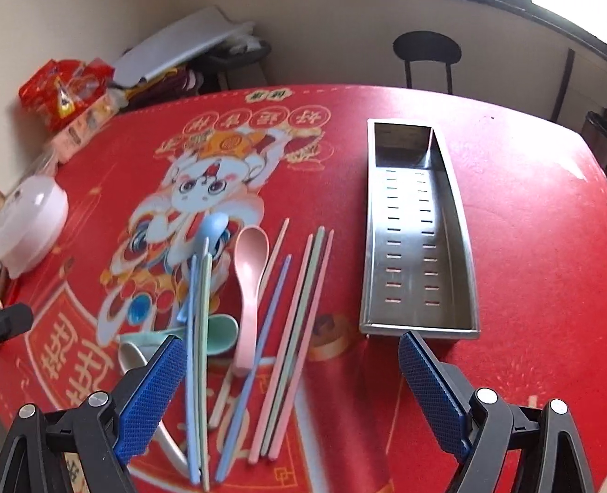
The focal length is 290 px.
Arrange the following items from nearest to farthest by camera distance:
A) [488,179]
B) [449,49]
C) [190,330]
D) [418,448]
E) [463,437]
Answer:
[463,437] < [418,448] < [190,330] < [488,179] < [449,49]

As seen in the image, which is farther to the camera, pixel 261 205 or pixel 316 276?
pixel 261 205

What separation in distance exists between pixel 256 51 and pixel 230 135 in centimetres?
70.0

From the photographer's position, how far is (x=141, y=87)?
70.8cm

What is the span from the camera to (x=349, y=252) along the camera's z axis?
288mm

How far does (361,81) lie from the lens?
1115 mm

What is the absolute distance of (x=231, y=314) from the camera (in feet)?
0.871

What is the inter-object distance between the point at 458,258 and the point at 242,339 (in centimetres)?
20.5

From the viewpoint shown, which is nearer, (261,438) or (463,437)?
(463,437)

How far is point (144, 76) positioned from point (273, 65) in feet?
2.140

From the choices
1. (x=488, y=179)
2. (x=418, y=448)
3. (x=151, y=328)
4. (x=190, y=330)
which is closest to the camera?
(x=418, y=448)

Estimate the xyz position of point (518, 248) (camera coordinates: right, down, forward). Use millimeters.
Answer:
(245, -2, 258)

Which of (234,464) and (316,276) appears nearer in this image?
(234,464)

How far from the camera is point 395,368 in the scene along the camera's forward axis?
215 mm

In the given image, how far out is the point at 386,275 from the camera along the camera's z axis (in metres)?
0.265

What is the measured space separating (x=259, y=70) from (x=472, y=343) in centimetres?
129.1

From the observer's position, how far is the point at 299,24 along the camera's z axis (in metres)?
0.943

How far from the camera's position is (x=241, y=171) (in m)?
0.389

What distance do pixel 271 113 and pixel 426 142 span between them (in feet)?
0.903

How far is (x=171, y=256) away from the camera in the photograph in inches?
12.60

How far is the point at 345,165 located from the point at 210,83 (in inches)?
35.83

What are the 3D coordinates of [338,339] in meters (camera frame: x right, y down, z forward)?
(0.031, 0.080, 0.238)

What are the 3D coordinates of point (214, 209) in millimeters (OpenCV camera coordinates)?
(-113, -49, 354)
